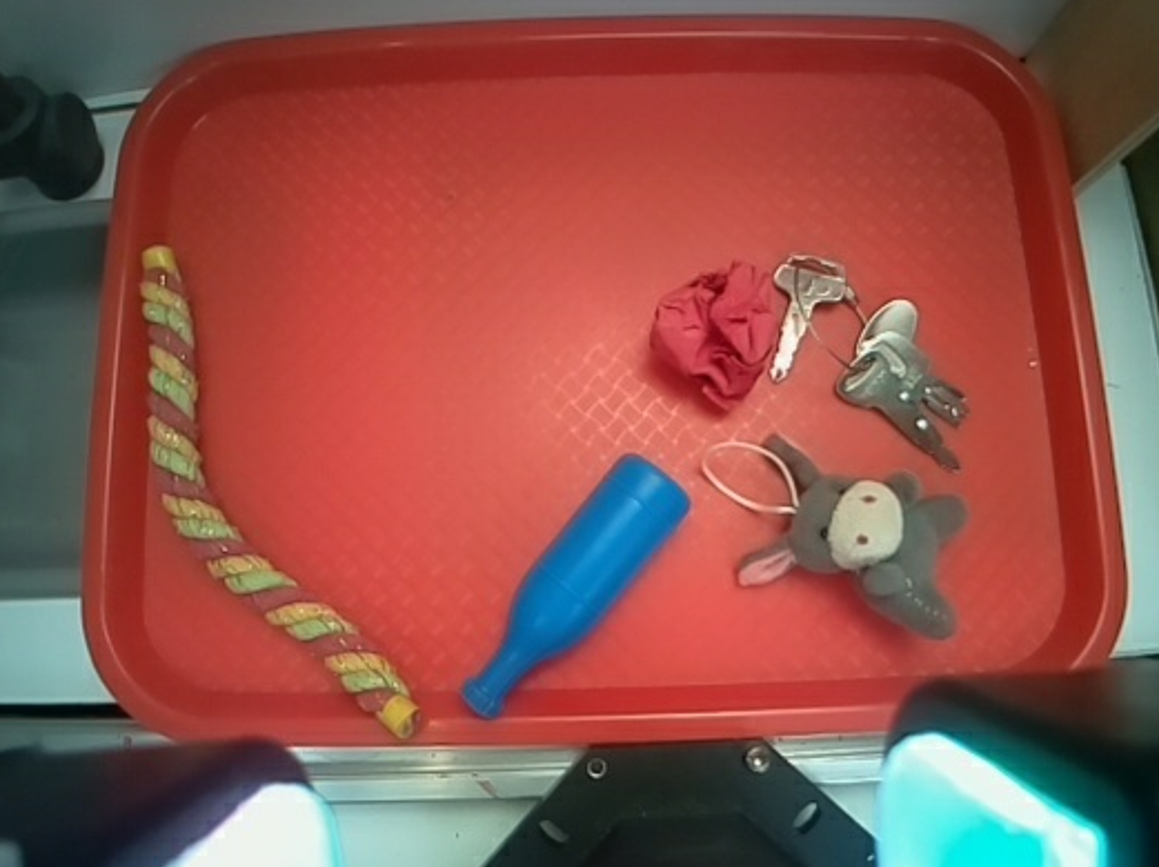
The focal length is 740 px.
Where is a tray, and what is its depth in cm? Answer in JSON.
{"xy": [610, 107], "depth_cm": 30.5}
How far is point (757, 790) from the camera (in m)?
0.254
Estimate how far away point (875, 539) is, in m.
0.262
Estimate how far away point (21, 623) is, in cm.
28.7
